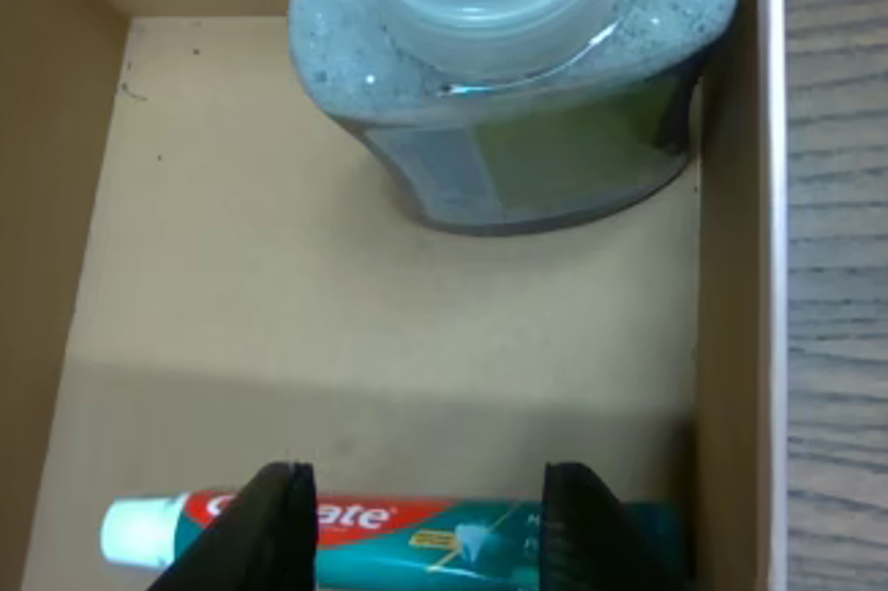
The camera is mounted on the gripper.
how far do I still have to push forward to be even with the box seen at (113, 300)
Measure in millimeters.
around 156 millimetres
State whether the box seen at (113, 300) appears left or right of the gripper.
left
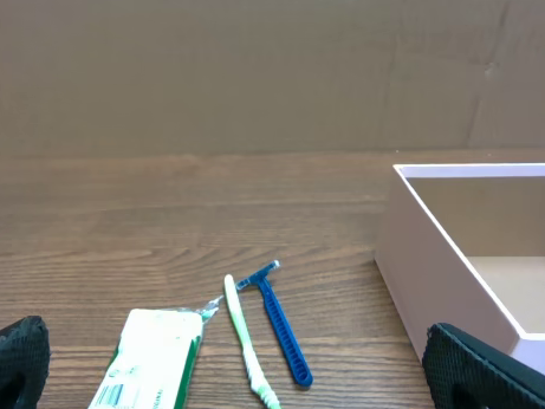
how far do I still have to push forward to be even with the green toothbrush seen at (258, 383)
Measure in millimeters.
around 106 millimetres
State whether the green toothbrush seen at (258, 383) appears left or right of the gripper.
right
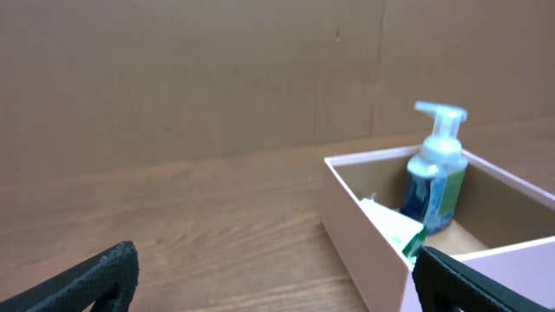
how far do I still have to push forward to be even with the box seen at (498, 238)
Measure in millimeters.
around 179 millimetres
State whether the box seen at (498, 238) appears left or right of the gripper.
right
